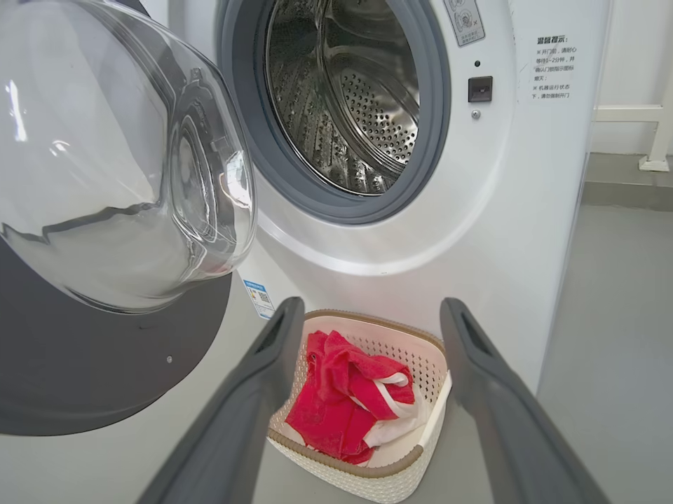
camera depth of the spot at (409, 17) - 0.311 meters.
the basket at pixel (368, 476) camera range - 0.359 meters.
the spot at (10, 449) depth value - 0.677 meters.
the steel drum at pixel (347, 106)/the spot at (381, 479) closer to camera - The spot at (381, 479).
